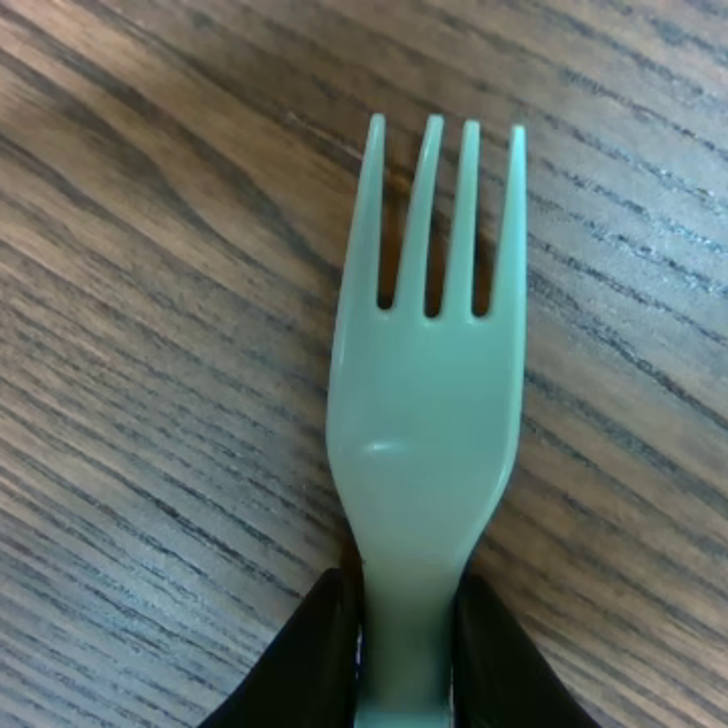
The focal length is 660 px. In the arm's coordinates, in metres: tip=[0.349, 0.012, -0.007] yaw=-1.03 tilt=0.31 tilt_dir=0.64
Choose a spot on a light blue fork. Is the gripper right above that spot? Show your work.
Light blue fork: at (427, 373)
Spot straight below the gripper: (402, 598)
Offset right in the image ≈ 0.003 m
Offset up in the image ≈ 0.033 m
Image right, in the arm's axes = (cos(yaw), sin(yaw)) = (cos(-1.03), sin(-1.03)) = (0.515, -0.857)
Image up, in the arm's axes = (-sin(yaw), cos(yaw)) = (0.857, 0.515)
Move = offset right × image right + offset up × image up = 0.003 × (0.515, -0.857) + 0.033 × (0.857, 0.515) = (0.030, 0.014) m
Target = tip + move = (0.349, 0.012) + (0.030, 0.014) = (0.379, 0.026) m
Distance to move = √(0.030² + 0.014²) = 0.033 m
Lined up (within 0.02 m)? 0.033 ≥ 0.02, so no
